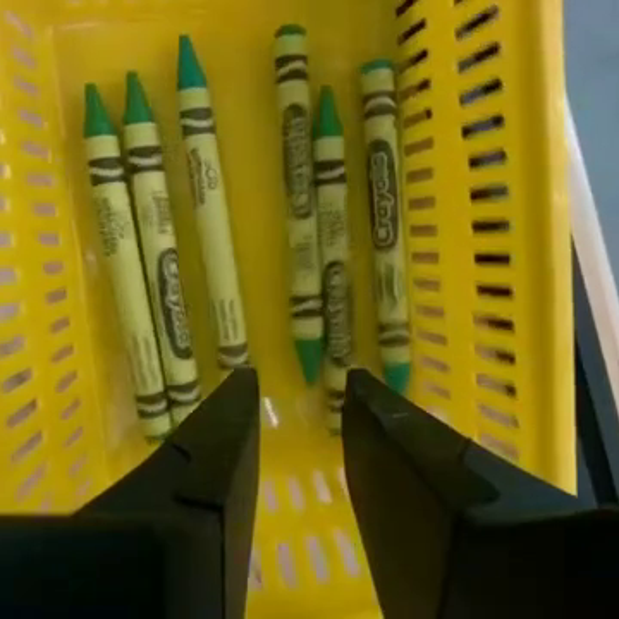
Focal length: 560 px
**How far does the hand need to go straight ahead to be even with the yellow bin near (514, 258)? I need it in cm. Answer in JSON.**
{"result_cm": 1.6}

